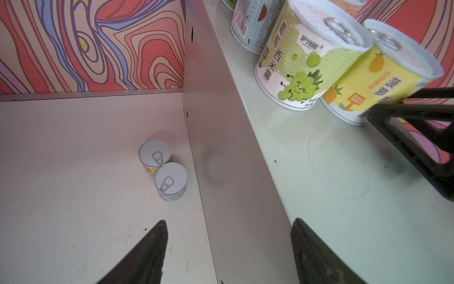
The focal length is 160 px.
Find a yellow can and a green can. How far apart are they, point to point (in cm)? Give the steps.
Yellow can: at (398, 67), depth: about 12.9 cm
Green can: at (319, 40), depth: about 11.0 cm
Offset in the image plane: about 7.5 cm
Depth offset = 12.9 - 11.0 = 1.9 cm
Straight-line distance = sqrt(offset in the image plane^2 + depth offset^2) = sqrt(7.5^2 + 1.9^2) = 7.7 cm
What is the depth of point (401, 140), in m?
0.138
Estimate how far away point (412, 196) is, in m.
0.145
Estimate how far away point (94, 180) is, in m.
0.385
